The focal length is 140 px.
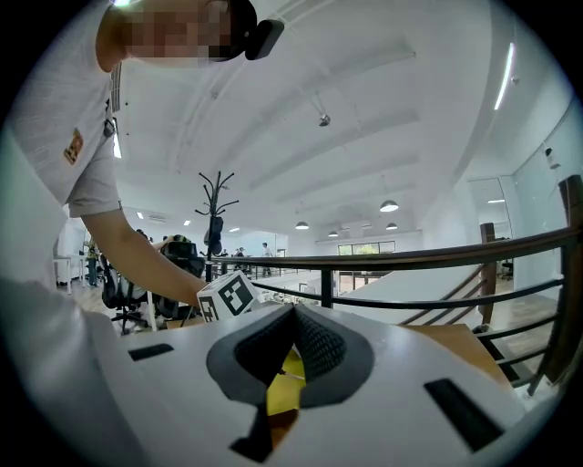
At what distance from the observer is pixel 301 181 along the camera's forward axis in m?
4.93

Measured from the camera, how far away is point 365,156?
3.55 m

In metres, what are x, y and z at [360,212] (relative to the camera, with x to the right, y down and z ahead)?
(3.387, -1.036, 6.413)

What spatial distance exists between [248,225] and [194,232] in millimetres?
2870

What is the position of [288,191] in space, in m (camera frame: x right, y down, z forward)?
(-0.162, -1.746, 5.611)

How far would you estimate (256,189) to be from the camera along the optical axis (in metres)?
5.39

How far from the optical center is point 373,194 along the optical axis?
5318 mm

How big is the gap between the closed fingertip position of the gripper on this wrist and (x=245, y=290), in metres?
0.15

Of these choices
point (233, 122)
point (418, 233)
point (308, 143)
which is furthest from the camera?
point (418, 233)

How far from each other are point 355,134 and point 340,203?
3608 mm

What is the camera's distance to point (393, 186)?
181.80 inches

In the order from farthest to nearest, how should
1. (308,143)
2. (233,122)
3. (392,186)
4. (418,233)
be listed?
(418,233), (392,186), (308,143), (233,122)

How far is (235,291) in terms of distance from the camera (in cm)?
21.0

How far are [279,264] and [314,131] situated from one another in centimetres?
345.6

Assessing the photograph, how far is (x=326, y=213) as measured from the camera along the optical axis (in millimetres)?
6963

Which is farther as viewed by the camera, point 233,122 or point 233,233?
point 233,233

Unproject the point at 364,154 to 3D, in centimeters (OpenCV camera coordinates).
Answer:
(215.8, -235.4, 349.3)

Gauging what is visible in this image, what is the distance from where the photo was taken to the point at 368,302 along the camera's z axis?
63.6cm

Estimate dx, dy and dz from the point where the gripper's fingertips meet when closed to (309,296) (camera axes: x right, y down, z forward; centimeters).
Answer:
(12.7, 39.0, 80.7)

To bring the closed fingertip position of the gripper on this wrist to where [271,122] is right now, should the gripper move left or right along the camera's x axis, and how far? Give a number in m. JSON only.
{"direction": "left", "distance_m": 0.458}

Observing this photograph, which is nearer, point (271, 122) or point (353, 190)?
point (271, 122)

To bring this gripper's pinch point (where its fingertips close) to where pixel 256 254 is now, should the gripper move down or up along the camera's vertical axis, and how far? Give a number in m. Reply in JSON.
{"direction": "down", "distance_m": 1.017}

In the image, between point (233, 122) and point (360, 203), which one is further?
point (360, 203)

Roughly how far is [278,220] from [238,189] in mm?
2389

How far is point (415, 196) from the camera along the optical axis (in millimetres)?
4625

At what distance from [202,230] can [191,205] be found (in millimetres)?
1374

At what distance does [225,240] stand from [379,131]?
23.951ft
